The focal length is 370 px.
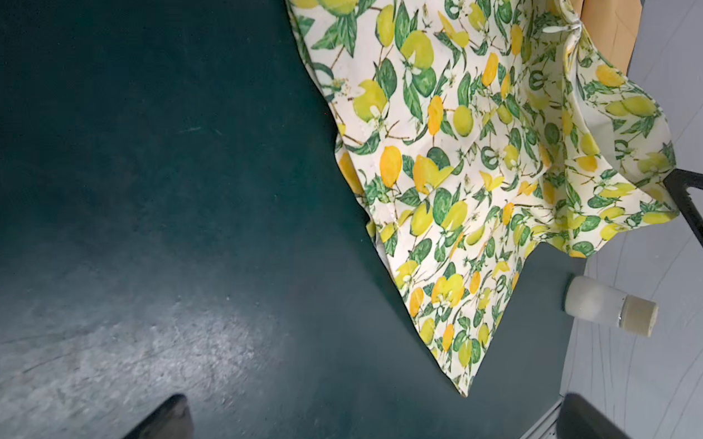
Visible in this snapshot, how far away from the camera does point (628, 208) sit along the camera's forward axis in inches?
11.73

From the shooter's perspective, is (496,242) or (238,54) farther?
(496,242)

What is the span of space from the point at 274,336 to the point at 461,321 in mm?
190

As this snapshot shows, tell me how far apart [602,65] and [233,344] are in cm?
32.7

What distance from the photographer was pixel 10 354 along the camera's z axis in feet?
0.42

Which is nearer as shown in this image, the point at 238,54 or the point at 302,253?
the point at 238,54

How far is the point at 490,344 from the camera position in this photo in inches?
15.61

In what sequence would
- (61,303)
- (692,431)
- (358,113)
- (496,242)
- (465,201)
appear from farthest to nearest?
(692,431) → (496,242) → (465,201) → (358,113) → (61,303)

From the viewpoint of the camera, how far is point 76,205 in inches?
5.23

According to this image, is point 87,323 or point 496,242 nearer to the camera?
point 87,323

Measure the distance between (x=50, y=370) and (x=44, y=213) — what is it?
0.05 meters

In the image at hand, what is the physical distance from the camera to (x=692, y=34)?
1.806 feet

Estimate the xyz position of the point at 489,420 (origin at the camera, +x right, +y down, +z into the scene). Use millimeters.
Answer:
(164, 221, 440)

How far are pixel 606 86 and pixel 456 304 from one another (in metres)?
0.21

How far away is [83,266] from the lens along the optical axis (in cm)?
13.8

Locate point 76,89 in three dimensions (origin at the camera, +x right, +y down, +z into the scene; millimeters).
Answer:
(-89, -40, 127)

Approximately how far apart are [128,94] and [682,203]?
37.2cm

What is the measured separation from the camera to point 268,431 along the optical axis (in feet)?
0.69

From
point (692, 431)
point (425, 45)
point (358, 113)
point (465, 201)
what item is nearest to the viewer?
point (358, 113)

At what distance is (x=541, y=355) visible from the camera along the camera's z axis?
21.22 inches

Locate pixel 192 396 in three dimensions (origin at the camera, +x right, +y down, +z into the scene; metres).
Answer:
(-0.070, 0.074, 0.175)

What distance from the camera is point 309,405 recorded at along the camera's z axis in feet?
0.75

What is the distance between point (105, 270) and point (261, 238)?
6.2 cm
